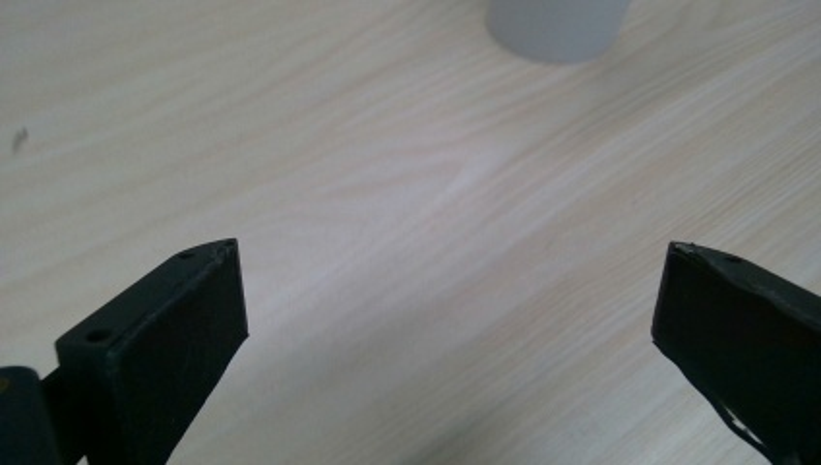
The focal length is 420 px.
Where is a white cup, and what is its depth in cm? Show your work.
Location: (556, 31)
Edge pixels: (490, 31), (618, 31)
Size in the image = 618 - 490 = 128 px
Real size ≈ 7.4 cm
Distance from the camera = focal length · real size / size in the image = 420 · 7.4 / 128 = 24.3 cm
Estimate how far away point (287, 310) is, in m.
0.173
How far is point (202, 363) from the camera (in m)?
0.075
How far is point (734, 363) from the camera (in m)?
0.074
